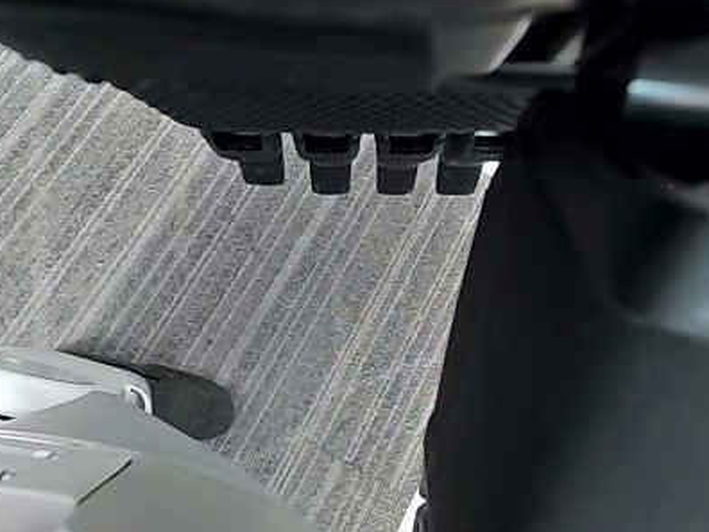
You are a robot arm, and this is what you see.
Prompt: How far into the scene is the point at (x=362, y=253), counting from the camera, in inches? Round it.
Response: 26 inches

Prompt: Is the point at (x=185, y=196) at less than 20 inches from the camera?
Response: No

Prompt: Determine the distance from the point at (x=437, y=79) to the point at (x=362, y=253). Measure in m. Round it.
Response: 0.61 meters

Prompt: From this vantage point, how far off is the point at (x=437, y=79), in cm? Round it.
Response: 6 centimeters

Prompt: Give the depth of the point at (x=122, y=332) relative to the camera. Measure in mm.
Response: 578 millimeters

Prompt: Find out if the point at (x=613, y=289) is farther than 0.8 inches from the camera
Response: Yes

